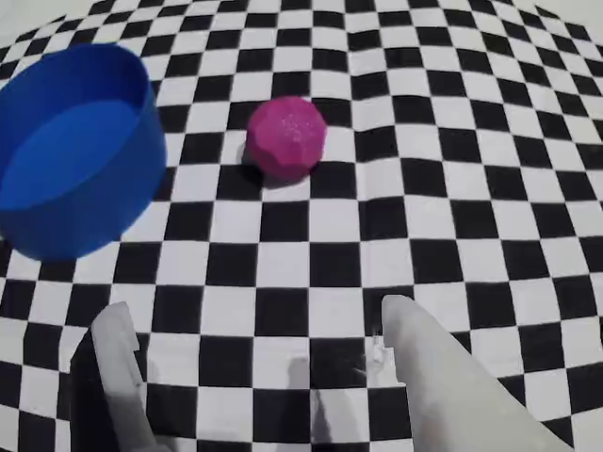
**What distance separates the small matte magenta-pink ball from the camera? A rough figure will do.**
8 in.

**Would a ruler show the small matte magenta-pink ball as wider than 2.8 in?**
No.

